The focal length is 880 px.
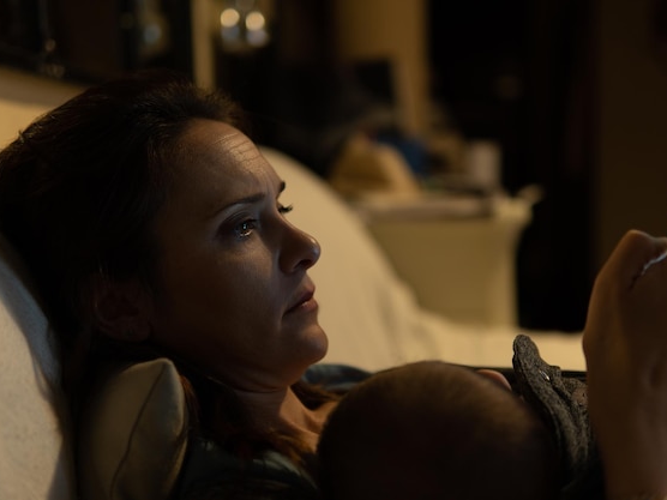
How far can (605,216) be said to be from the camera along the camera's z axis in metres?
4.67

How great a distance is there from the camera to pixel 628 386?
0.63 m

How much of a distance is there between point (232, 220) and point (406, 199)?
199 centimetres

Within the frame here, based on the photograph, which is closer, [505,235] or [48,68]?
[48,68]

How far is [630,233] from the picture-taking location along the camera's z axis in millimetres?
656

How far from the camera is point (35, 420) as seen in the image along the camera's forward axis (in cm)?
78

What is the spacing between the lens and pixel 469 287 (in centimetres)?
262

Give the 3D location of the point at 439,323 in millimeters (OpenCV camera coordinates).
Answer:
(245, 169, 2039)

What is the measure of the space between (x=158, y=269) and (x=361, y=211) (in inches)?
73.3

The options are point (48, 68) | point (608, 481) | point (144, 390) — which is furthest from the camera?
point (48, 68)

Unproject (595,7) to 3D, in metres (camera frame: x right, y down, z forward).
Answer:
(1.39, -1.28, 4.65)

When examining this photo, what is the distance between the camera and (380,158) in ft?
9.88

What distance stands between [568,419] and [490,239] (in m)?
1.97

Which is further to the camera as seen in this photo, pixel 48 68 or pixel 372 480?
pixel 48 68

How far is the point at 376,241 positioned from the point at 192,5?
0.90 metres

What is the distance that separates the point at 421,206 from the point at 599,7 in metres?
2.57

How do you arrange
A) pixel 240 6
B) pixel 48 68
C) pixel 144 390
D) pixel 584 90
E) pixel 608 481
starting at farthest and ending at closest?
1. pixel 584 90
2. pixel 240 6
3. pixel 48 68
4. pixel 144 390
5. pixel 608 481

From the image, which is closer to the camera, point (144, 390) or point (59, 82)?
point (144, 390)

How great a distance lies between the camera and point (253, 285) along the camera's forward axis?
88cm

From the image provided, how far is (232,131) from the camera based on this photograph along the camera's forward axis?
964 mm

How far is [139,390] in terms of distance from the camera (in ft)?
2.47

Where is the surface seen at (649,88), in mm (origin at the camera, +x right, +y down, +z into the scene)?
(1615, -828, 4490)

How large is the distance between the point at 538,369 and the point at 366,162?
7.51ft
